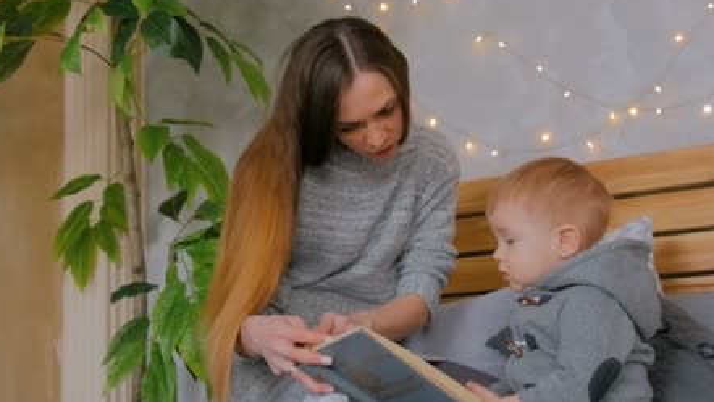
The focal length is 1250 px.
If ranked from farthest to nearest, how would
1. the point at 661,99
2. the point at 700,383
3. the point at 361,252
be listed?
the point at 661,99 → the point at 361,252 → the point at 700,383

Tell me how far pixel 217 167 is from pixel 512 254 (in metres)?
1.02

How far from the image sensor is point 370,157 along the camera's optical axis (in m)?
1.90

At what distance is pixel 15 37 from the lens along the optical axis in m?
2.49

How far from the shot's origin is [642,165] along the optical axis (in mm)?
2185

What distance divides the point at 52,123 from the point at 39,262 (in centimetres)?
33

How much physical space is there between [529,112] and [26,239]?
1.20 meters

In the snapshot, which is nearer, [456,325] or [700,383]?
[700,383]

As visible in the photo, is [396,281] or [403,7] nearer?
[396,281]

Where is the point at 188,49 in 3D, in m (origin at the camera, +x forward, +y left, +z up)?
(2.38, 0.32, 0.29)

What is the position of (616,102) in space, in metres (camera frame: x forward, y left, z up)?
(2.34, -0.48, 0.18)

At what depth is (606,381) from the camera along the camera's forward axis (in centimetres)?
138

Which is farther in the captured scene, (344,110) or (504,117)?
(504,117)

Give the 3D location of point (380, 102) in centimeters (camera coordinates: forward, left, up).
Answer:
(176, -3, 14)

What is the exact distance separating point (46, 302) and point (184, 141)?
0.67m

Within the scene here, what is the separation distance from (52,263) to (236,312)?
4.35 feet

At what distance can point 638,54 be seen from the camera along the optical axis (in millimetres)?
2317

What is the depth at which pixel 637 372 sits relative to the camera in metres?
1.46

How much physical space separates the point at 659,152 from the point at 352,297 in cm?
69

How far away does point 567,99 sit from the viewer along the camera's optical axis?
2385 mm

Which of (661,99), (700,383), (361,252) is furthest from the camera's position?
(661,99)

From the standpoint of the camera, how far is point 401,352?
51.8 inches

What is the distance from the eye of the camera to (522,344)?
5.10 feet
